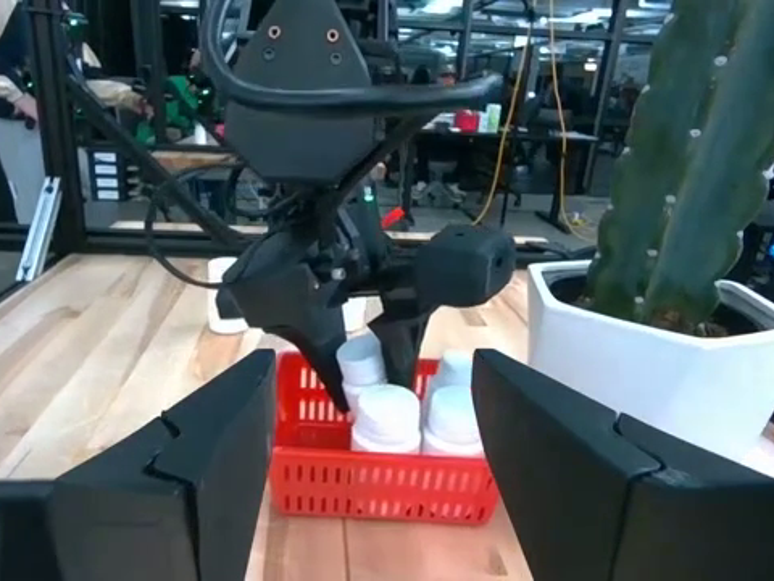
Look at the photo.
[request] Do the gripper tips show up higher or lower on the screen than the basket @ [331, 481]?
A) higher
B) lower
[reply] A
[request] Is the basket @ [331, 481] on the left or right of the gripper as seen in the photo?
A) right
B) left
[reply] B
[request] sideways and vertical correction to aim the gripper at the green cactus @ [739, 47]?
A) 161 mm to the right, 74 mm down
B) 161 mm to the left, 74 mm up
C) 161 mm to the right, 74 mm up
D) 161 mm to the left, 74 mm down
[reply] C
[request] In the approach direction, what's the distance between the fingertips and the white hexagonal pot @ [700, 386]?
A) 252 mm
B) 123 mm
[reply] B
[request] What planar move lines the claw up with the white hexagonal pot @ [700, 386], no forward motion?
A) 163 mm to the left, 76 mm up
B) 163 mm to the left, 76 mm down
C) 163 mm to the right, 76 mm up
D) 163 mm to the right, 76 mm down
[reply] D
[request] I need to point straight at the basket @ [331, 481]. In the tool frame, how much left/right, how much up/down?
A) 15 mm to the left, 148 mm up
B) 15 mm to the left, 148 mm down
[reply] B
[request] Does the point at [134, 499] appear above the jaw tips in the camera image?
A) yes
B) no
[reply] B
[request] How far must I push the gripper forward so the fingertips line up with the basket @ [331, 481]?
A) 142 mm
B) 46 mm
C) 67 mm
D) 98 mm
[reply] A
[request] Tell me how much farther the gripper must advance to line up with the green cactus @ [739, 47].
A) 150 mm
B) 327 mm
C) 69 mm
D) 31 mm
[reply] A
